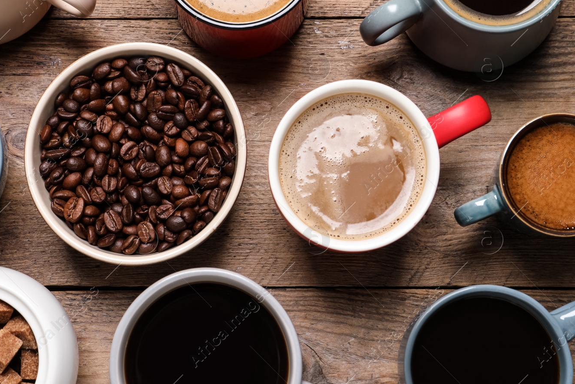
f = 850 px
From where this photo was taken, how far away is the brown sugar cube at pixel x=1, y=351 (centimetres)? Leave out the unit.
43.8

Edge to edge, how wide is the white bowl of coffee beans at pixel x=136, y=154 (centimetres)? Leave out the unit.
11.8

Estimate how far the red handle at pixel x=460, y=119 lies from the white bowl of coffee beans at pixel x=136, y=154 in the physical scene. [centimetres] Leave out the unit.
17.3

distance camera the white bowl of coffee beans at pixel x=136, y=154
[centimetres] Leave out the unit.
46.2

